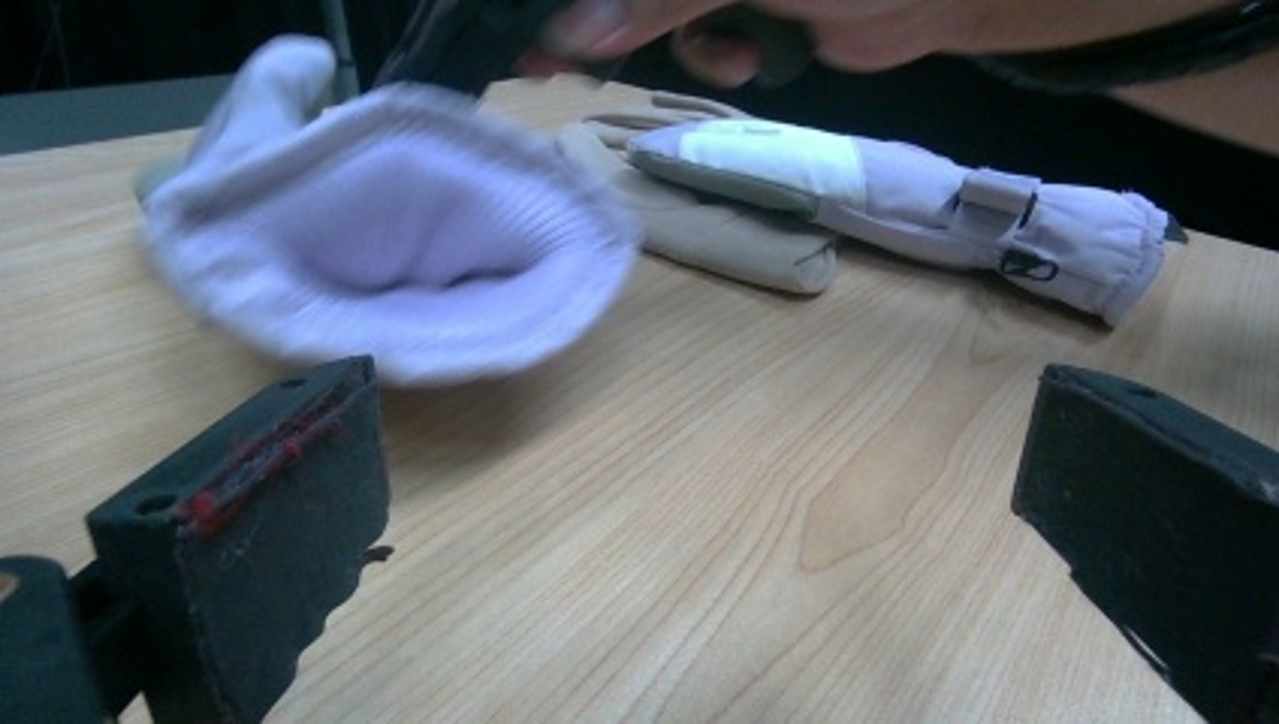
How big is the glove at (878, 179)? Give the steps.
Real size ~ 21.2 cm
Opposite edges: (699, 121), (1155, 269)
Size in the image = sqrt((1155 - 699)**2 + (269 - 121)**2) = 479 px
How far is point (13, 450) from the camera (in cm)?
17.9
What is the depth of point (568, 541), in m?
0.165
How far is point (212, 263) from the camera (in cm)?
16.7
